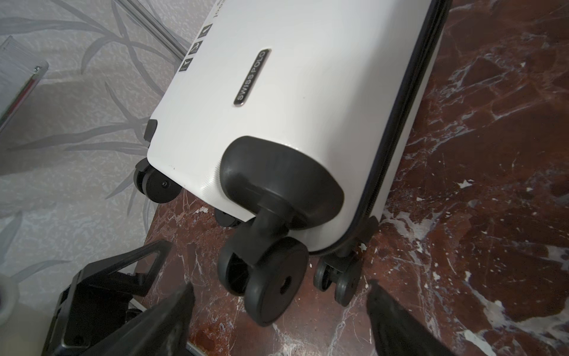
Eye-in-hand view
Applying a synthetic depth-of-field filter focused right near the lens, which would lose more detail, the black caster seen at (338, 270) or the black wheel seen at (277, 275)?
the black caster
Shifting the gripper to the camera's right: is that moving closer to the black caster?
yes
